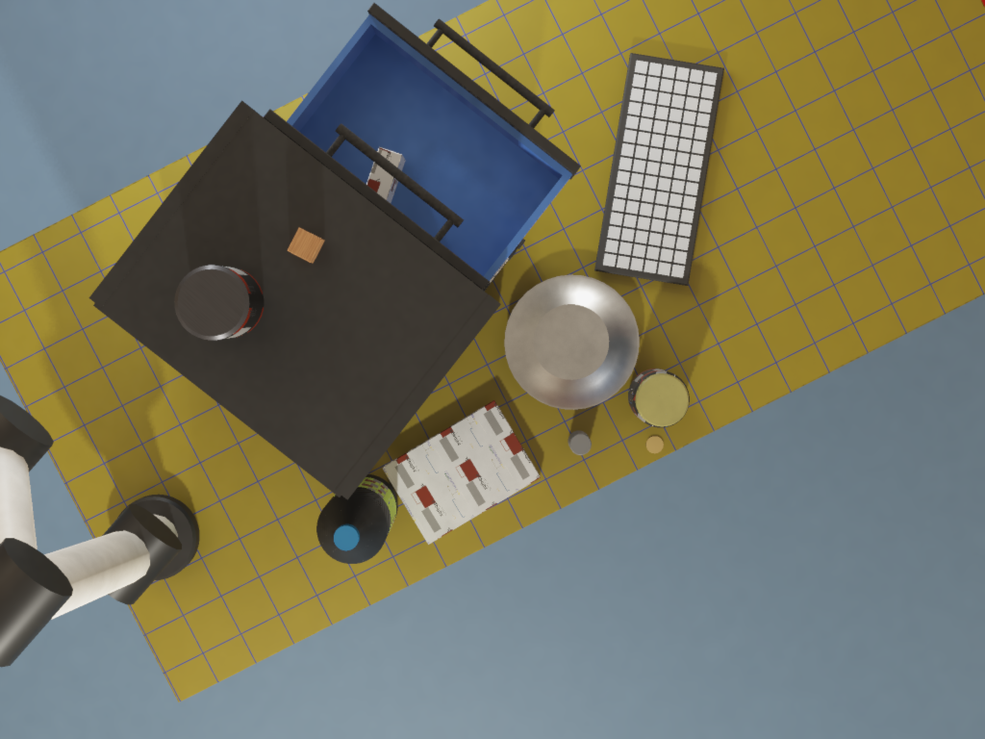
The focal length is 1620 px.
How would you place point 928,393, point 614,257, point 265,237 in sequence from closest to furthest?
point 265,237 < point 614,257 < point 928,393

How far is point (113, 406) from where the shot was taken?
2.241 metres

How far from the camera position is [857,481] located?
2.907 meters

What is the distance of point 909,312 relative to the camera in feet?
7.332

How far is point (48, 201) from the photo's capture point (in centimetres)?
288.7

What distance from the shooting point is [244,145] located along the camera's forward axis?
169.0 centimetres

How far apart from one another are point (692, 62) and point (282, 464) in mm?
792

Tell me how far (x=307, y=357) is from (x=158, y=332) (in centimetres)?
15.9

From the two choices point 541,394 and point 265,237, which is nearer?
point 265,237

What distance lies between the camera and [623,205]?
2.212 metres

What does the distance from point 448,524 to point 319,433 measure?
552 millimetres

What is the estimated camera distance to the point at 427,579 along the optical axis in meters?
2.915

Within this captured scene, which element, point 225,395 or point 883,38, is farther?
point 883,38

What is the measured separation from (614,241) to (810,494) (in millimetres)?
898

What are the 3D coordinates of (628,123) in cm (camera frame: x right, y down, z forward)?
(18.6, -33.6, 220.7)

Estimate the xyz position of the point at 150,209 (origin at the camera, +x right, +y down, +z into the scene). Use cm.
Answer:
(-47.2, -22.1, 222.9)

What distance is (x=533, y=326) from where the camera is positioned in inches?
87.79
